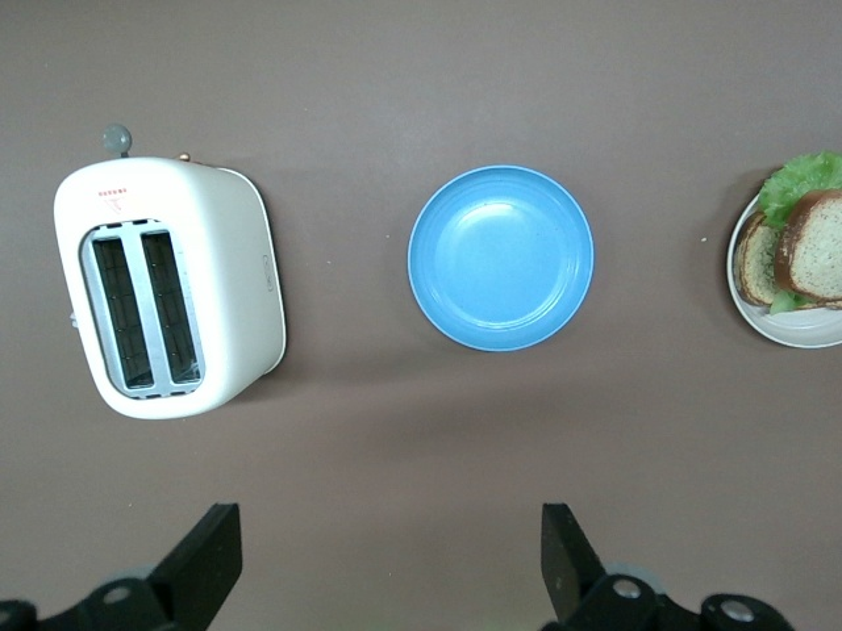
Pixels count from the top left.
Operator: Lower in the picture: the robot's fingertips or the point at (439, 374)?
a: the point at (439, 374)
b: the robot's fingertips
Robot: b
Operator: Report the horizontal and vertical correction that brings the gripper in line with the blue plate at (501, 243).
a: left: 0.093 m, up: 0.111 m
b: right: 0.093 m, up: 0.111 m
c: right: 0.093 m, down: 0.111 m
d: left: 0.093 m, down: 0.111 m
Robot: b
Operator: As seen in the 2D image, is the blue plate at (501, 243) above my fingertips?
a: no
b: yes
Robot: b
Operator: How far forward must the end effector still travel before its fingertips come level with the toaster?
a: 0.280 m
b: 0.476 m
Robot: a
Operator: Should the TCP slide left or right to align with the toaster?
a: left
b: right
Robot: a
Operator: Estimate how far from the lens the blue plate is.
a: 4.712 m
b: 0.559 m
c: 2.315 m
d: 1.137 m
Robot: b
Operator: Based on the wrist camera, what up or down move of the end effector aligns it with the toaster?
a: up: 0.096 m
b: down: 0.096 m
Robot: a
